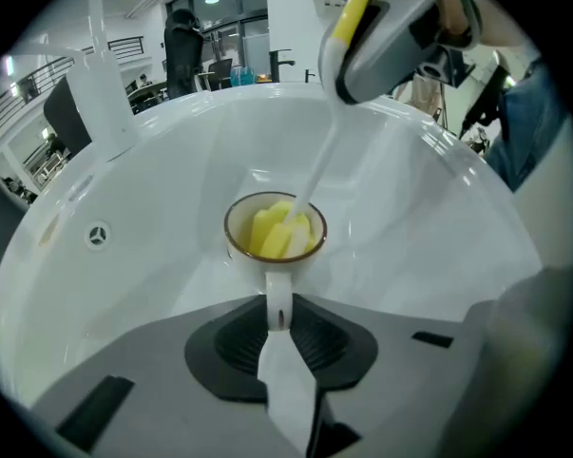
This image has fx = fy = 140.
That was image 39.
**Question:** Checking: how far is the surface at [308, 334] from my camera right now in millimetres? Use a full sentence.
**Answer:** The z-distance from the camera to the surface at [308, 334] is 76 mm.

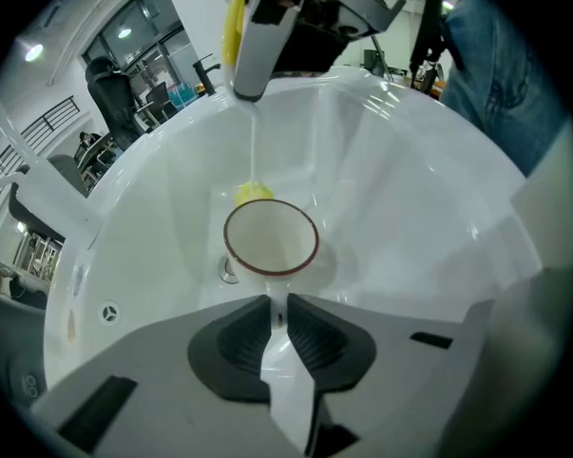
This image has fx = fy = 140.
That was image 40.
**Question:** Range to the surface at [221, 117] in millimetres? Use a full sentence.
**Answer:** The photo places the surface at [221, 117] at a depth of 182 mm.

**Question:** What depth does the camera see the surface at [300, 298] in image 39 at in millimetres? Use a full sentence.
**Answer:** The camera is separated from the surface at [300, 298] in image 39 by 92 mm.

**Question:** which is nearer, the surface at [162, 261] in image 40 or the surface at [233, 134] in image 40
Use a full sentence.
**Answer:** The nearer to the camera, of the surface at [162, 261] in image 40 and the surface at [233, 134] in image 40, is the surface at [162, 261] in image 40.

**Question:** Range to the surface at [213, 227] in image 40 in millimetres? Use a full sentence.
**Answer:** Along the camera's viewing axis, the surface at [213, 227] in image 40 is 248 mm out.

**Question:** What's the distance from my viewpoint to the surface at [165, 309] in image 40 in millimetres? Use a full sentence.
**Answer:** The camera depth at the surface at [165, 309] in image 40 is 142 mm.

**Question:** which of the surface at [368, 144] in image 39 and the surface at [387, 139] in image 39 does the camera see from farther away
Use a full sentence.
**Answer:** From the camera's viewpoint, the farther of the surface at [368, 144] in image 39 and the surface at [387, 139] in image 39 is the surface at [368, 144] in image 39.

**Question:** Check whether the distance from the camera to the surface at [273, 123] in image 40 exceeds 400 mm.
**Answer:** No.

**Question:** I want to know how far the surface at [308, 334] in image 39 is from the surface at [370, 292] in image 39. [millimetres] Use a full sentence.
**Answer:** Between the surface at [308, 334] in image 39 and the surface at [370, 292] in image 39, the distance is 125 mm.

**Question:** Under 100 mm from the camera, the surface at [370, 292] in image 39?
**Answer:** No.

